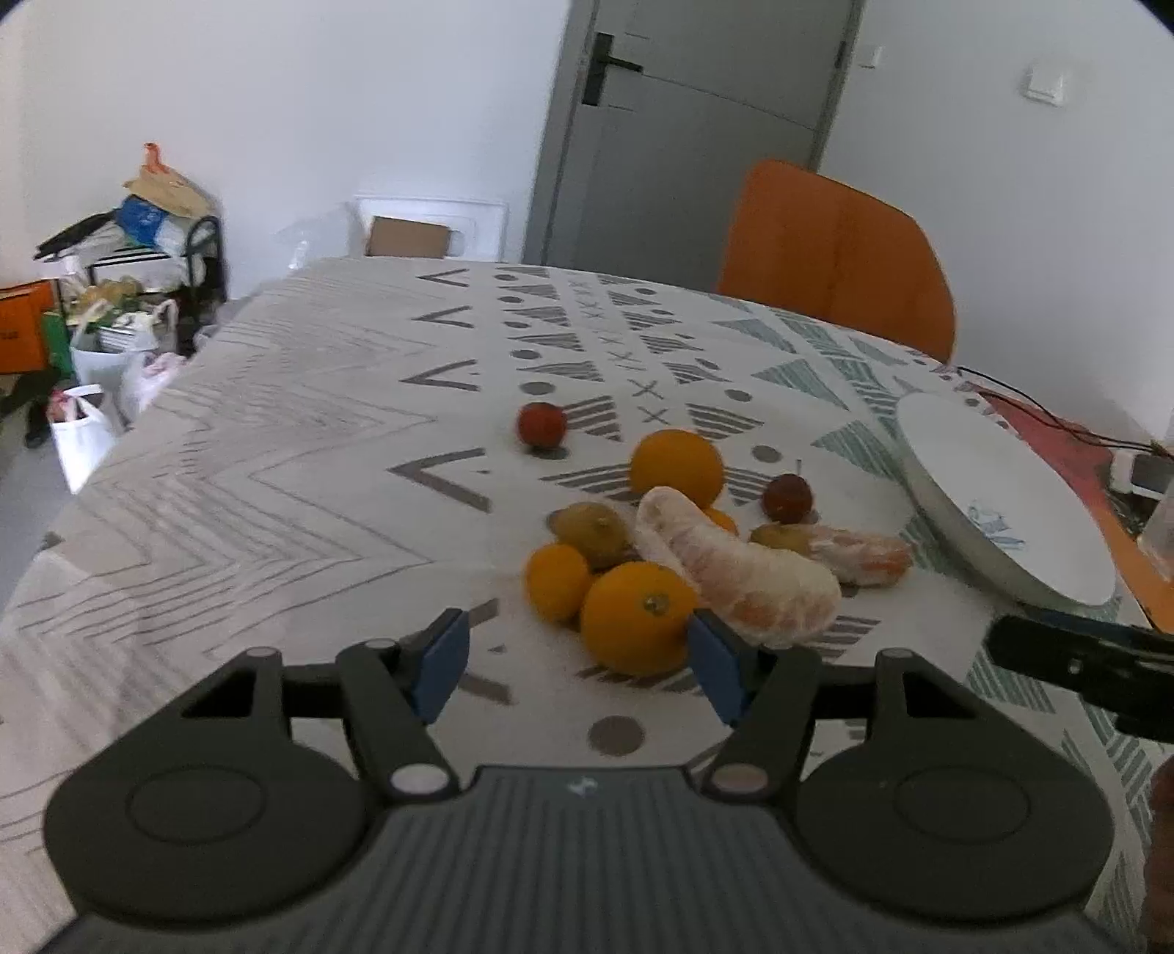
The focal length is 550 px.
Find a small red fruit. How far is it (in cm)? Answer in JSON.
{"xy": [540, 422], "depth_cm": 24.7}
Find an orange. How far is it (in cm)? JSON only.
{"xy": [637, 607], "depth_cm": 16.0}
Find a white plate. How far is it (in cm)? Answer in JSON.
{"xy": [984, 488], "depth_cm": 31.7}
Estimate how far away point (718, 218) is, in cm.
152.8
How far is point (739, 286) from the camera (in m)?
0.658
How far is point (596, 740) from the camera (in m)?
0.155
